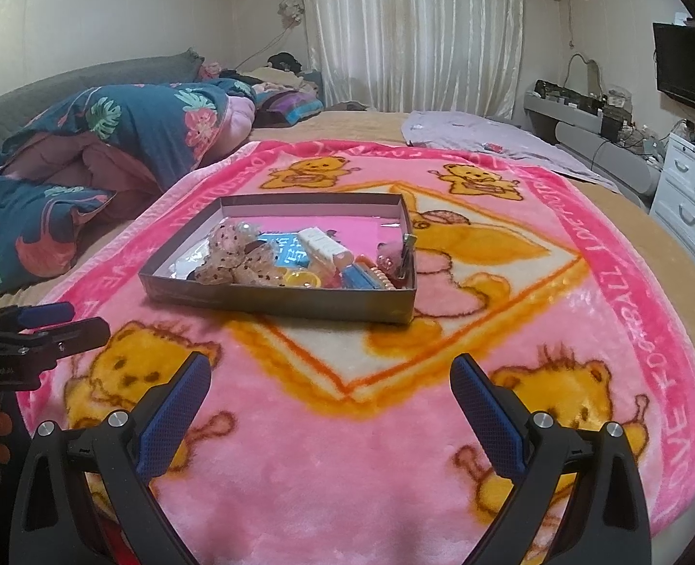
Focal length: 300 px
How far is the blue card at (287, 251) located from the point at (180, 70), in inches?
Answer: 78.5in
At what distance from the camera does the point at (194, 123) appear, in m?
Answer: 0.558m
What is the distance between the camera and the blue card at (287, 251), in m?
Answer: 0.364m
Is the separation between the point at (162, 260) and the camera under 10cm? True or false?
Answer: false
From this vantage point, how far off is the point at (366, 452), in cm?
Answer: 17.2cm
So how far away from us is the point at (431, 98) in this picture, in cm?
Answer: 225.0cm
